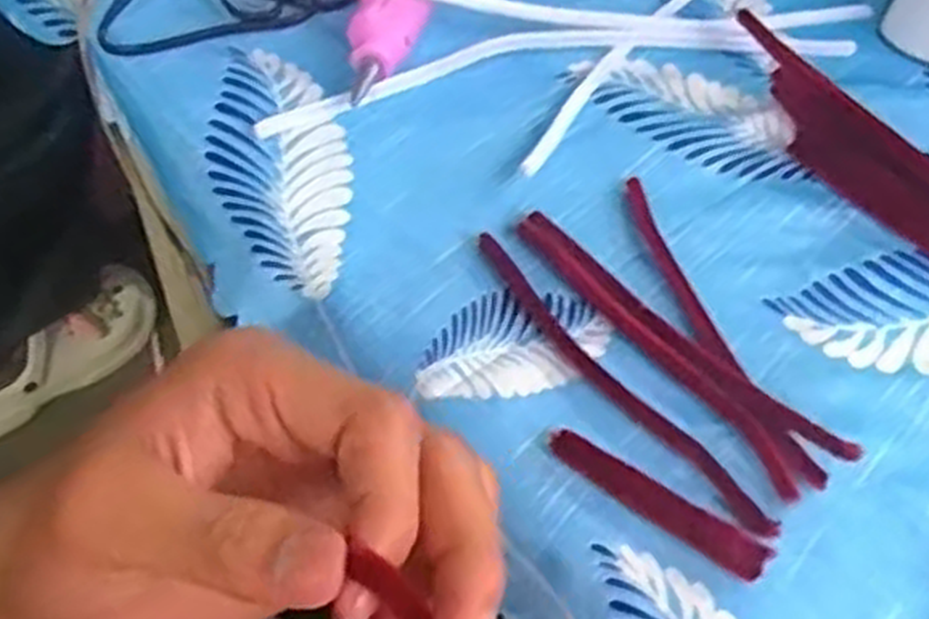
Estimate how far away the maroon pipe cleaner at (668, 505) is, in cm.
33.5
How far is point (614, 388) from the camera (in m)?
0.361
